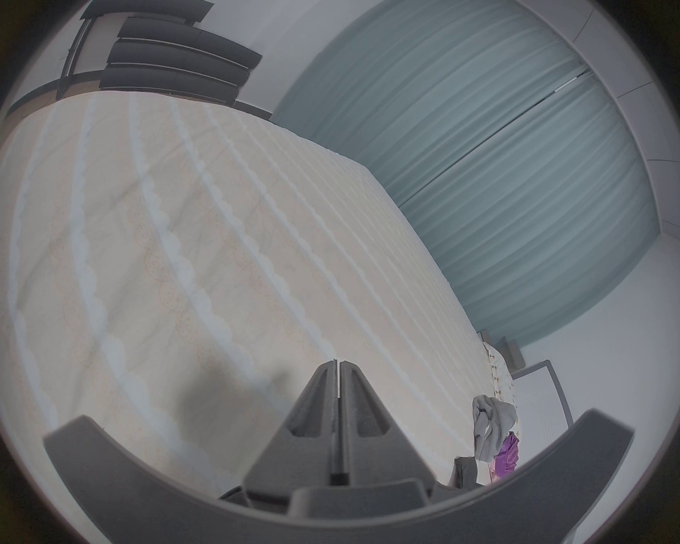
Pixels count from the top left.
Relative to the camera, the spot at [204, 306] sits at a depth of 13 cm.
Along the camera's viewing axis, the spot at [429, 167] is 114 cm out.
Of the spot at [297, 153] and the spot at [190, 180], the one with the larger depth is the spot at [297, 153].
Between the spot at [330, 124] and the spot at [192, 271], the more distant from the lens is the spot at [330, 124].
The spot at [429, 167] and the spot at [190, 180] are 144 cm apart.
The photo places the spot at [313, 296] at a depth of 22 cm.
